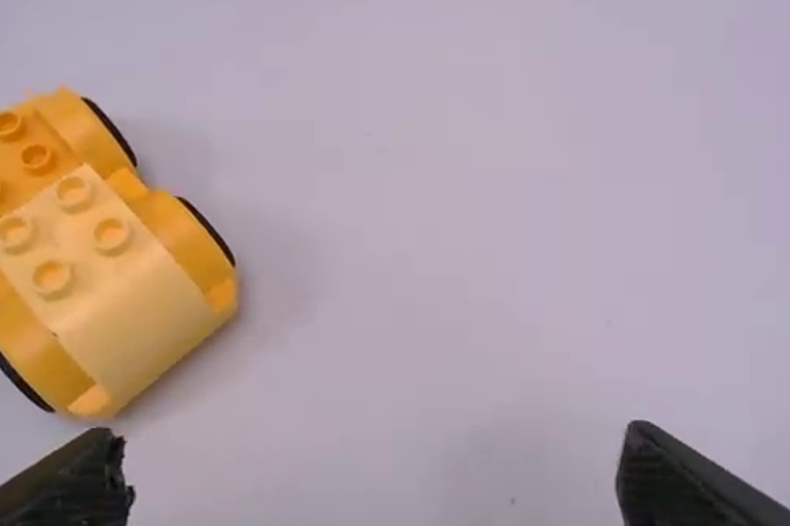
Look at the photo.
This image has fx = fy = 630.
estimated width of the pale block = 3.1cm
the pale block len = 5.3cm
